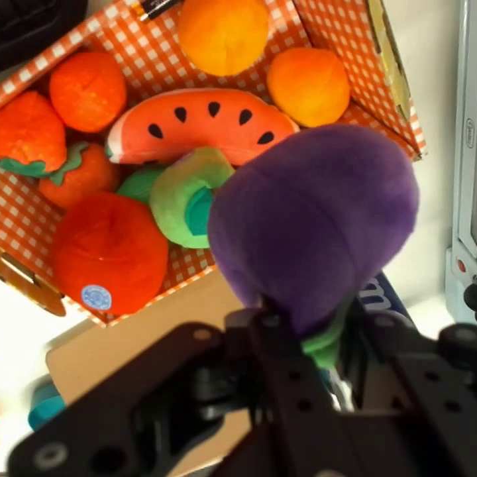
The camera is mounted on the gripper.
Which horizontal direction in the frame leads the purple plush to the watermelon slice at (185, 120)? left
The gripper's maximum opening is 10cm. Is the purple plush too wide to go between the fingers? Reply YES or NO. NO
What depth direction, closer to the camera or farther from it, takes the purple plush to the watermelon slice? farther
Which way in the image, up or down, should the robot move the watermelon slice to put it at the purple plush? down
